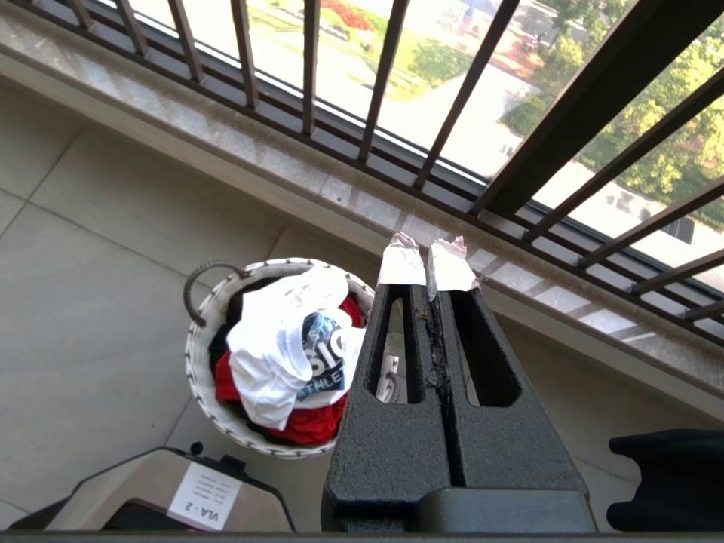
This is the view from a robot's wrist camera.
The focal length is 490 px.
- shirt in frame: Y.
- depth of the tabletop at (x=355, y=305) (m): Tabletop not visible.
